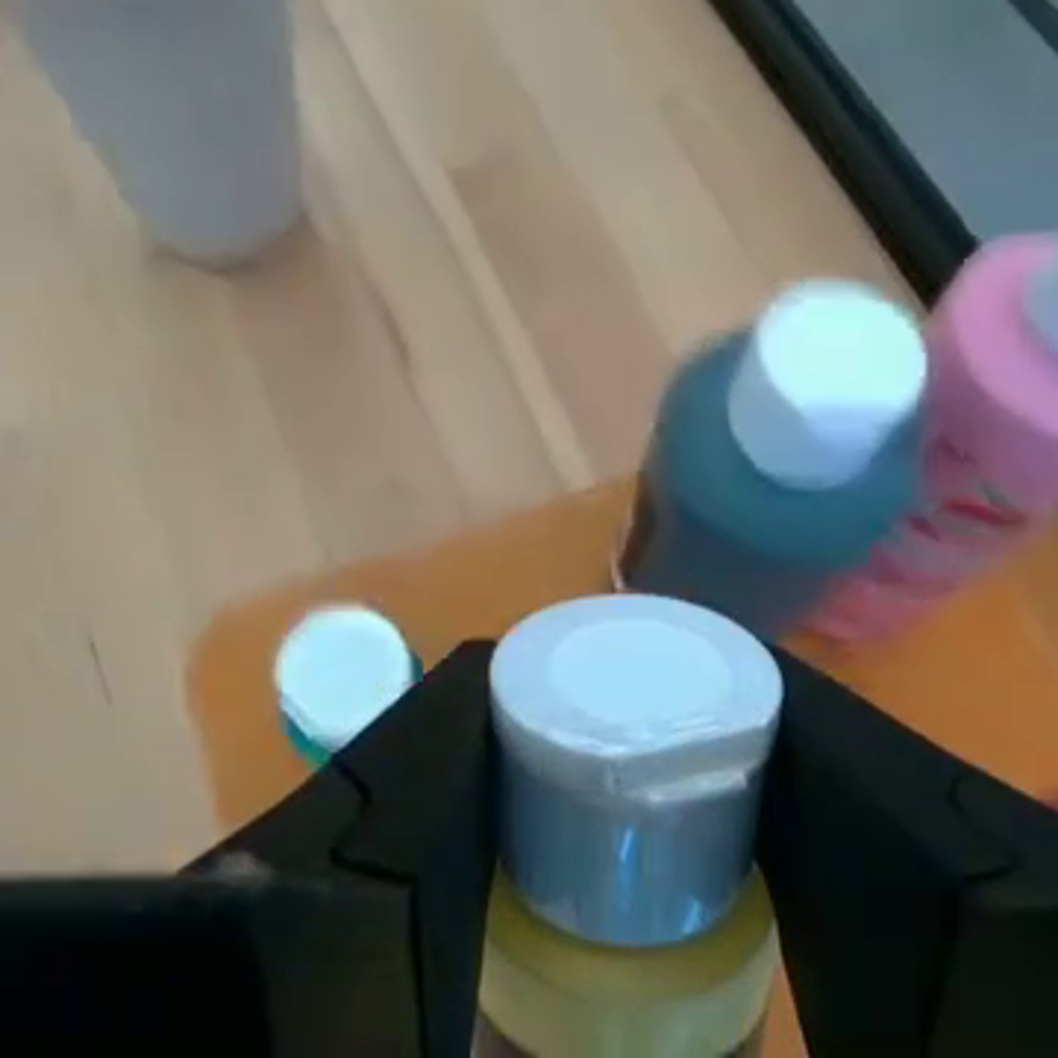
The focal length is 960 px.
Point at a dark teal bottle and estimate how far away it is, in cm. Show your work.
Location: (780, 480)
Endpoints: (662, 409), (918, 498)
Span in pixels = √((918 - 662)² + (498 - 409)²) = 271 px
Actual span ≈ 4.8 cm
Depth = focal length · actual span / span in pixels = 960 · 4.8 / 271 = 17.0 cm
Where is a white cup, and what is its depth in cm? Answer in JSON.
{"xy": [166, 69], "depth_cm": 26.2}
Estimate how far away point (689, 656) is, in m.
0.092
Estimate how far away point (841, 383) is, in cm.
14.7
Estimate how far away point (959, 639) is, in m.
0.305
